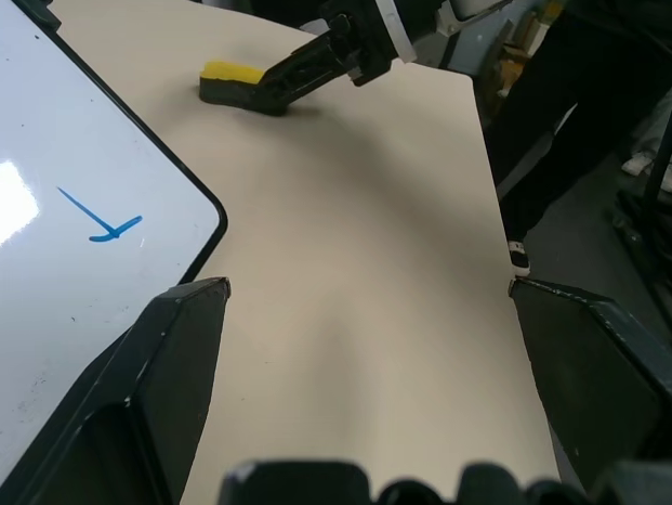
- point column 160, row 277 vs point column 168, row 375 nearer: point column 168, row 375
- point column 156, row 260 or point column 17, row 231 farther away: point column 156, row 260
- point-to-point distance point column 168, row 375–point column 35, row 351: 80 millimeters
